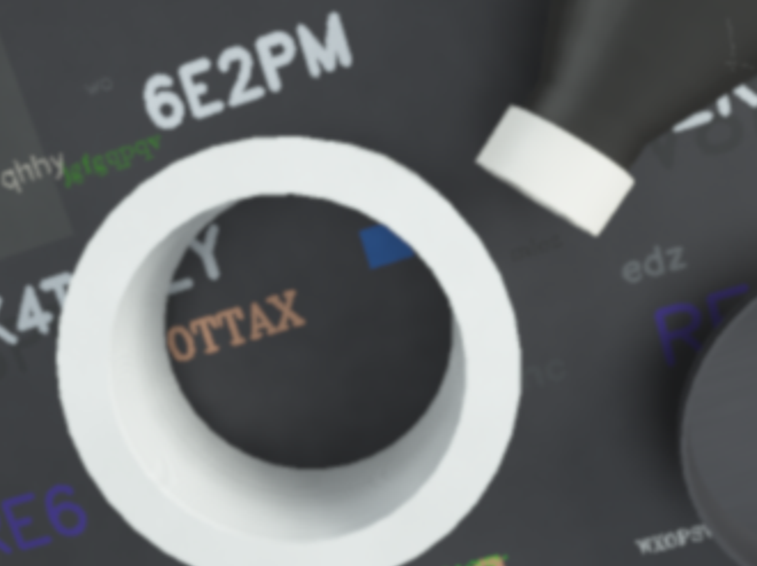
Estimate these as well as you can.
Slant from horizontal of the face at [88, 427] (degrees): 0
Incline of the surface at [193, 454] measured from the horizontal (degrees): 90
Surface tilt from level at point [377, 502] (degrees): 90
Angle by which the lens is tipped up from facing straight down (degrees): 8
